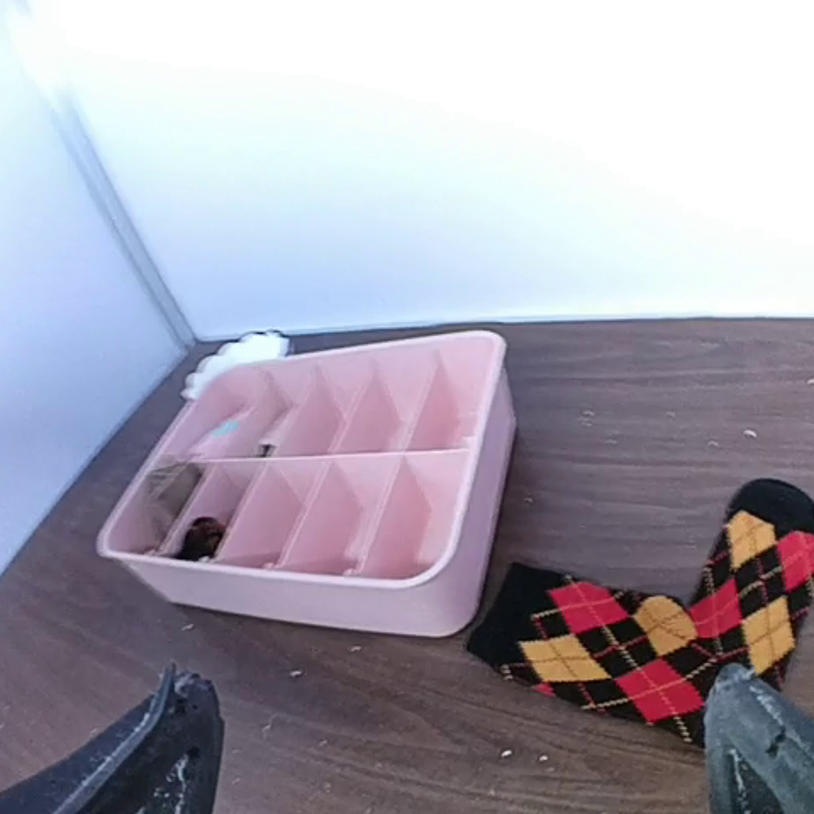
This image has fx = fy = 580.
How much reach is still needed along the approach axis to get level with the tray seen at (358, 458)? I need it in meters.
Answer:
About 0.301m.
Which direction and how far sideways to align the fingertips with the tray seen at (358, 458)? I need it in meters.
Answer:
Left: 0.070m.
